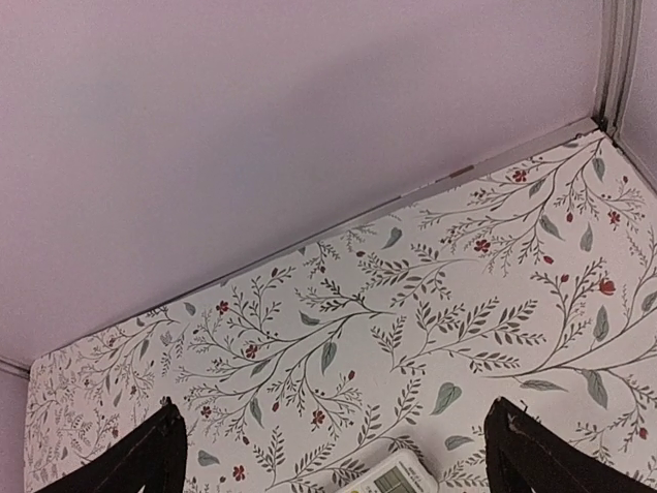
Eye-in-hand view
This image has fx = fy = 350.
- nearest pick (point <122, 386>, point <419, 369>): Point <419, 369>
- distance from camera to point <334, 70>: 256 mm
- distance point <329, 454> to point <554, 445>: 264 mm
